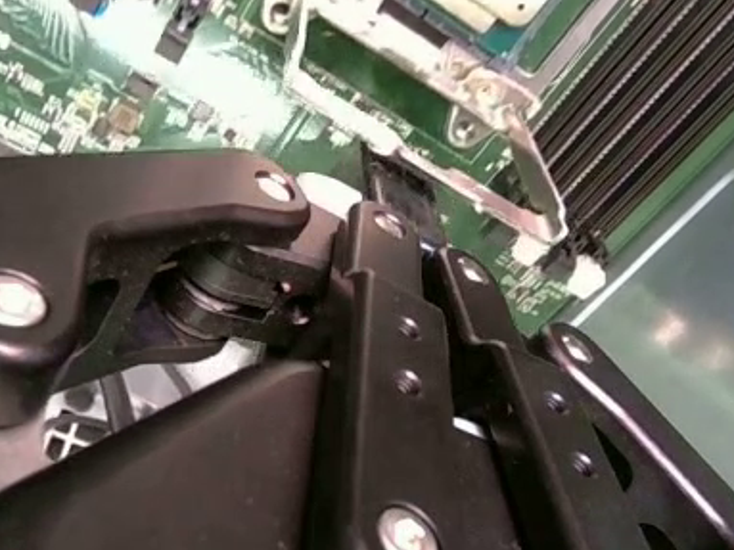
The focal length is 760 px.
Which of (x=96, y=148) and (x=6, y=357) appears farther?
(x=96, y=148)

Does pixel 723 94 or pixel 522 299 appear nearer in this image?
pixel 723 94

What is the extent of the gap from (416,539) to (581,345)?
0.073 m

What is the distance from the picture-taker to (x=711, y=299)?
0.196 m

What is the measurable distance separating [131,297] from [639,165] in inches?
6.16

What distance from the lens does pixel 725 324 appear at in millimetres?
189

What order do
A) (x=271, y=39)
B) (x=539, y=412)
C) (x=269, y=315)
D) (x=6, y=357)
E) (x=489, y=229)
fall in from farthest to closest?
(x=489, y=229), (x=271, y=39), (x=269, y=315), (x=539, y=412), (x=6, y=357)

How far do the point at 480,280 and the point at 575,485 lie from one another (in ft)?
0.181

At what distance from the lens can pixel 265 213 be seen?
11.4cm

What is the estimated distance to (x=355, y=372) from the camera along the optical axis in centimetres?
8.7

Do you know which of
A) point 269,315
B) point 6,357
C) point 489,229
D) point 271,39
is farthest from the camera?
point 489,229

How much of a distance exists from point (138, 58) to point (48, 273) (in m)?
0.128

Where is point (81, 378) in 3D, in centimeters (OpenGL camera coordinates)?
(-3.7, -1.4, -9.7)

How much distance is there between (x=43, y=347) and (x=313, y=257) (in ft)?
0.195

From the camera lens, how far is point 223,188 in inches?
4.41

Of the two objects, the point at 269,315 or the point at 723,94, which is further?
the point at 723,94

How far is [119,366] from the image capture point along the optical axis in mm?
105

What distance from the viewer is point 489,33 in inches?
7.32

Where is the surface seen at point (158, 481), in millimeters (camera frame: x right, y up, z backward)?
(-19, -19, -67)

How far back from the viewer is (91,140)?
20.2 centimetres

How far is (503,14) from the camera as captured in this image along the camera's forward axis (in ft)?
0.594

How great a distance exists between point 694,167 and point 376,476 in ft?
0.569

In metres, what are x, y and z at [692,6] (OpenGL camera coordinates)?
(0.079, 0.065, -0.190)
